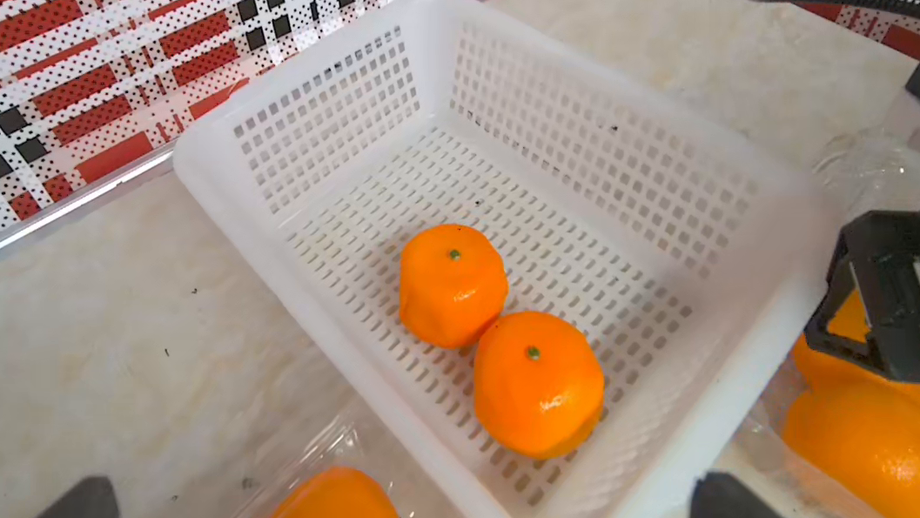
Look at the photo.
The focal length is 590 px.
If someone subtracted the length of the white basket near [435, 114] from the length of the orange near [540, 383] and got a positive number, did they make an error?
yes
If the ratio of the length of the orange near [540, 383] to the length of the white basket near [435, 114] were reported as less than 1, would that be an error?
no
